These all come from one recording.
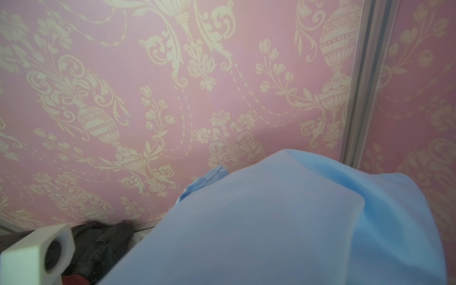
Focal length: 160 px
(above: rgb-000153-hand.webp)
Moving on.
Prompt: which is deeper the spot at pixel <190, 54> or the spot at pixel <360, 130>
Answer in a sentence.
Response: As for the spot at pixel <190, 54> and the spot at pixel <360, 130>, the farther away is the spot at pixel <360, 130>.

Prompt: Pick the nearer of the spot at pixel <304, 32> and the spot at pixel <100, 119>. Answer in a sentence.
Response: Looking at the spot at pixel <304, 32> and the spot at pixel <100, 119>, what sits nearer the lens is the spot at pixel <304, 32>.

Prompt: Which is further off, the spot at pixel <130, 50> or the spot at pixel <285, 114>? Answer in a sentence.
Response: Of the spot at pixel <130, 50> and the spot at pixel <285, 114>, the one sitting further away is the spot at pixel <285, 114>.

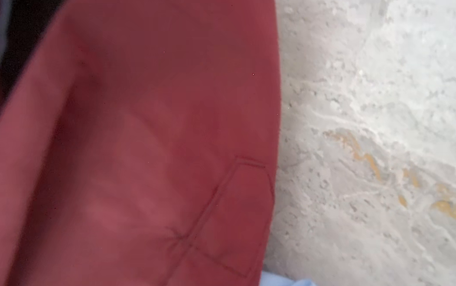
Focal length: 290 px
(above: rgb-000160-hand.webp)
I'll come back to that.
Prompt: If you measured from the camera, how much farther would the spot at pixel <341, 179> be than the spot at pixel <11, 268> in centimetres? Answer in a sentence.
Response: Measured from the camera, the spot at pixel <341, 179> sits behind the spot at pixel <11, 268> by 5.1 cm.

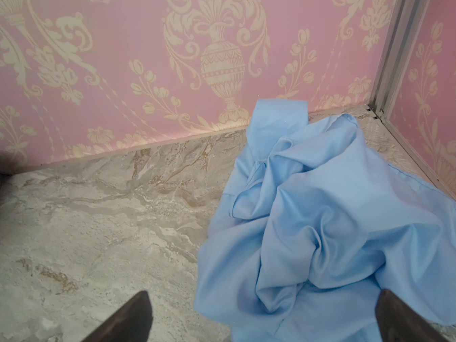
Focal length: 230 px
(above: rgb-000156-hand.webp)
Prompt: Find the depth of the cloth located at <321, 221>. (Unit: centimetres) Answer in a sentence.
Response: Along the camera's viewing axis, the cloth located at <321, 221> is 21.4 cm out.

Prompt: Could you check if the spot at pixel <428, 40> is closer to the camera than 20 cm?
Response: no

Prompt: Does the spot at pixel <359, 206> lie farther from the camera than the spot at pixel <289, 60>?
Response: no

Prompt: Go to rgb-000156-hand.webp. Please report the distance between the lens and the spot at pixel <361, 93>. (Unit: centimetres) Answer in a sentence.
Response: The scene depth at the spot at pixel <361, 93> is 46.6 cm.

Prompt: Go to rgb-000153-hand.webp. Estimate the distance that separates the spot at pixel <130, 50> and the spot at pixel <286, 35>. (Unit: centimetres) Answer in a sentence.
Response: Measured in 3D, the distance from the spot at pixel <130, 50> to the spot at pixel <286, 35> is 29.5 cm.

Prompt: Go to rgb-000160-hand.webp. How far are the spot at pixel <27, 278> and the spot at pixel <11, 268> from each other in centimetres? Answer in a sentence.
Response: The spot at pixel <11, 268> lies at a distance from the spot at pixel <27, 278> of about 0.4 cm.

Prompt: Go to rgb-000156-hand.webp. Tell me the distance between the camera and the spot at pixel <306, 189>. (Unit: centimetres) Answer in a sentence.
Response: The distance between the lens and the spot at pixel <306, 189> is 21.3 cm.

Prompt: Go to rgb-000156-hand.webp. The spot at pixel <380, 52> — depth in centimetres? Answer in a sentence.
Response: Along the camera's viewing axis, the spot at pixel <380, 52> is 40.9 cm out.

